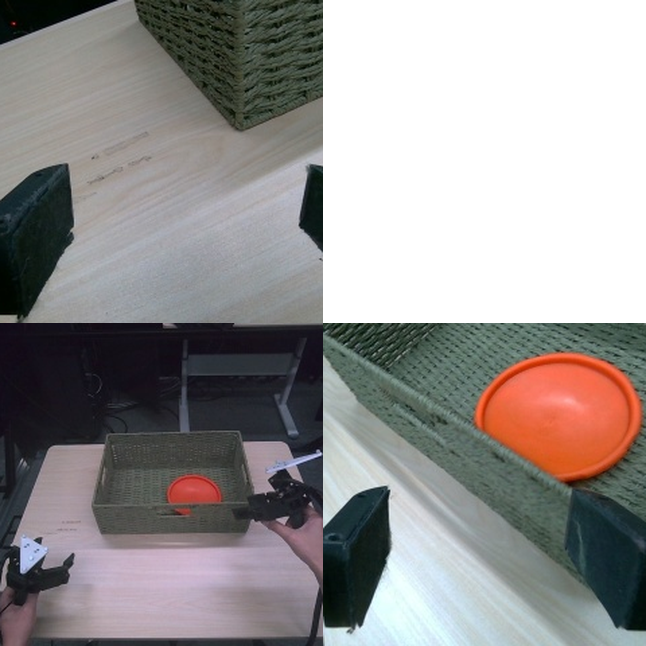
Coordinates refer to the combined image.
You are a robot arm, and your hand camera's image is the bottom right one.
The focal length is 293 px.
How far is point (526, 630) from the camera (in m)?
0.225
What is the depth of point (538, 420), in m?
0.289
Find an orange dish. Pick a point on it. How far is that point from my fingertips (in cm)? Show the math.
Where the fingertips would meet: at (472, 506), depth ≈ 11.2 cm
Orange dish: at (560, 409), depth ≈ 28.7 cm
Forward = object depth − fingertip depth = 28.7 − 11.2 = 17.5 cm
Right of the fingertips ≈ 10.2 cm
Down from the fingertips ≈ -8.3 cm
Distance = √(forward² + right² + down²) = √(17.5² + 10.2² + (-8.3)²) = 21.9 cm
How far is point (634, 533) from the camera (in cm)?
7.0
